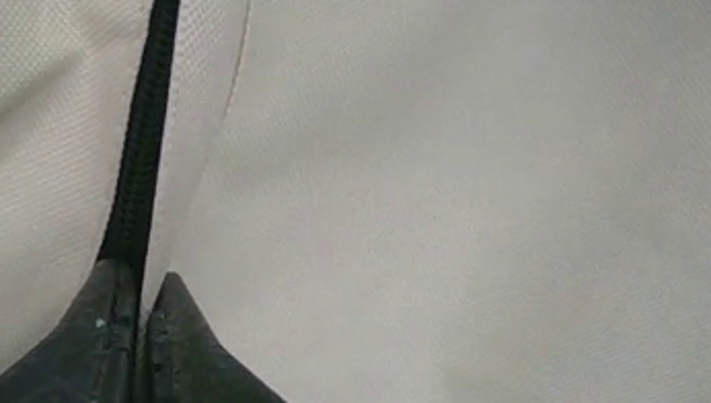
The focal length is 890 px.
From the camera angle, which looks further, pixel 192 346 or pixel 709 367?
pixel 709 367

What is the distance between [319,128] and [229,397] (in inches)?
4.05

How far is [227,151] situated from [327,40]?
30 mm

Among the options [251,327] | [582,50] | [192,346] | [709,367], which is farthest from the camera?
[709,367]

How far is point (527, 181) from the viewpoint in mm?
220

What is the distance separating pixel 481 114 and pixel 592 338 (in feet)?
0.217

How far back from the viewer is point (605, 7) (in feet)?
0.727

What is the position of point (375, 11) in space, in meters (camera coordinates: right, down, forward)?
(0.003, -0.039, 0.187)

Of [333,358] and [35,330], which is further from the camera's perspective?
[333,358]

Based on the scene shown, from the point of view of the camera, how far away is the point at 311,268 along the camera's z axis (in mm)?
195

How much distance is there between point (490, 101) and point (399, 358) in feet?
0.202

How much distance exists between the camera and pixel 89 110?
149 millimetres

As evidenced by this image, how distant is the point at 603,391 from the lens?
240 mm

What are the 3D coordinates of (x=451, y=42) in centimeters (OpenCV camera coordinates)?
(2.0, -3.5, 20.1)

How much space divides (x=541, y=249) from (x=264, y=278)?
72 mm

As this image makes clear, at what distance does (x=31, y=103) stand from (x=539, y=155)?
124 millimetres

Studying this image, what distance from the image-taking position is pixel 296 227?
0.191 meters

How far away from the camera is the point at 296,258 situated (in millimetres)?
193

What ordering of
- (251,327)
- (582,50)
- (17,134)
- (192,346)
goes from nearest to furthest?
(192,346)
(17,134)
(251,327)
(582,50)

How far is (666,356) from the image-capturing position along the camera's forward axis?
24.6 cm

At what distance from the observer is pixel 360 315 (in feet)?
0.670

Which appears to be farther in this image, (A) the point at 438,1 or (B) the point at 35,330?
(A) the point at 438,1

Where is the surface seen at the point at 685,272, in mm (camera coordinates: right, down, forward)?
(80, 18, 246)
